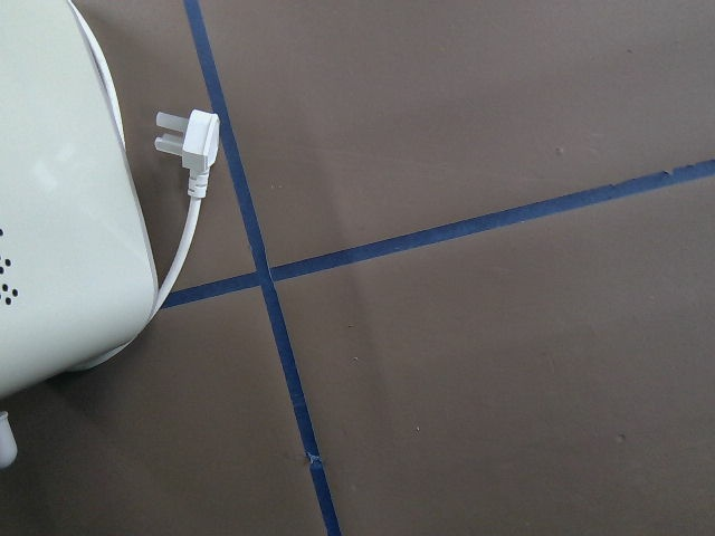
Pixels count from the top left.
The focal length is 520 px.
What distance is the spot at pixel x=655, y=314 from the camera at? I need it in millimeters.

About 330 millimeters from the camera.

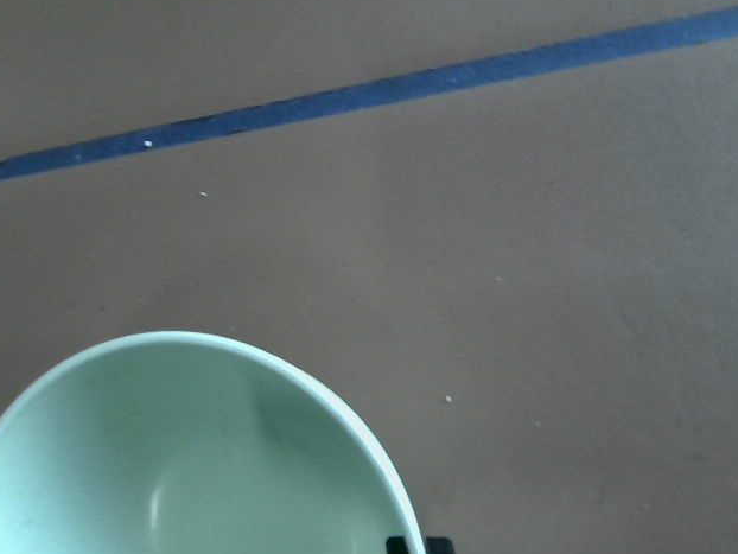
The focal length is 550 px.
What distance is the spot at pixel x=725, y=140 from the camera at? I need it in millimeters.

About 180 millimeters from the camera.

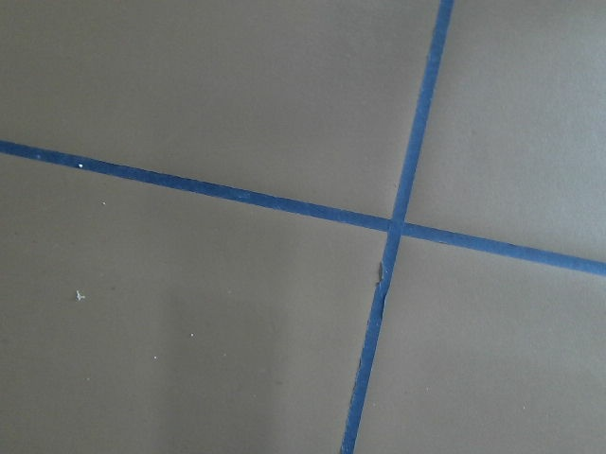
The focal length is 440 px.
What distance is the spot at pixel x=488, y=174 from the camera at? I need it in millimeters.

About 334 millimeters from the camera.

